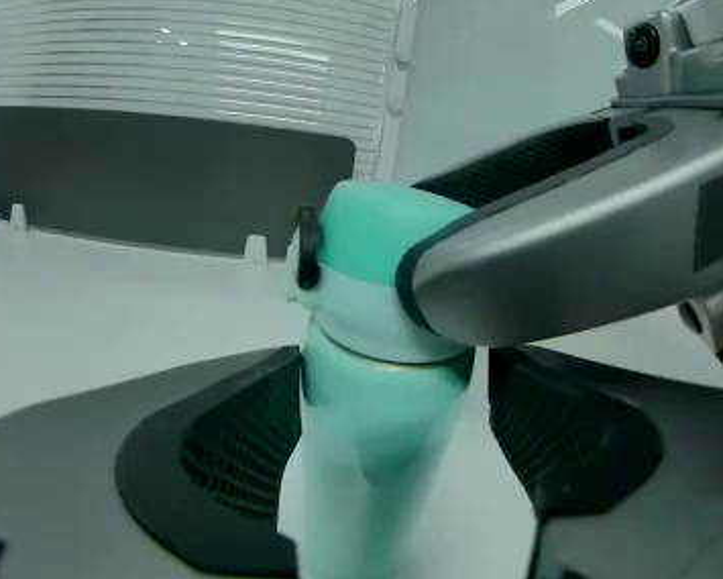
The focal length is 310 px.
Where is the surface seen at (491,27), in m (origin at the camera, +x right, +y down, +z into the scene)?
(0.277, -0.550, 0.463)

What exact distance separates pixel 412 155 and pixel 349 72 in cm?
21.1

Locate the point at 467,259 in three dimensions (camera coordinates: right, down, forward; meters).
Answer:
(0.020, -0.005, 0.056)

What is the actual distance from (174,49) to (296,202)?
1.247 feet

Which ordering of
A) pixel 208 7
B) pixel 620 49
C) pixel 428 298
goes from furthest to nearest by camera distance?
pixel 620 49 > pixel 208 7 > pixel 428 298

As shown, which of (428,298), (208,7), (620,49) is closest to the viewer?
(428,298)

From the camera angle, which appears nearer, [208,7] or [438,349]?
[438,349]

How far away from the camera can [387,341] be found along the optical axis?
82 mm

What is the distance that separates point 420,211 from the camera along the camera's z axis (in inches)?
2.86

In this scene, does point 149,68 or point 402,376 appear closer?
point 402,376

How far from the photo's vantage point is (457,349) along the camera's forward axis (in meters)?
0.08

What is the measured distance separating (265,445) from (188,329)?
1.173ft

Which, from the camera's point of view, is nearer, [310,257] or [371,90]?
[310,257]

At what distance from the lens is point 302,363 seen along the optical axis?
0.10 meters

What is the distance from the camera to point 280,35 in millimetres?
434

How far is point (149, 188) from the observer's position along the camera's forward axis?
0.50 m

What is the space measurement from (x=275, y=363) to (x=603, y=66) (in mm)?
995

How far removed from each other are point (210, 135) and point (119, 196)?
0.22 metres

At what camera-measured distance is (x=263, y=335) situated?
0.40m

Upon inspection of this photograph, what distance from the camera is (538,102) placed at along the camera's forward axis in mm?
554

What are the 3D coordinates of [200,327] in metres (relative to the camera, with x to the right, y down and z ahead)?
(-0.208, 0.056, 0.396)

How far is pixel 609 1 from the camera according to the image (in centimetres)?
43.4

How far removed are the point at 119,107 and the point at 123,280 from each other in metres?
0.33
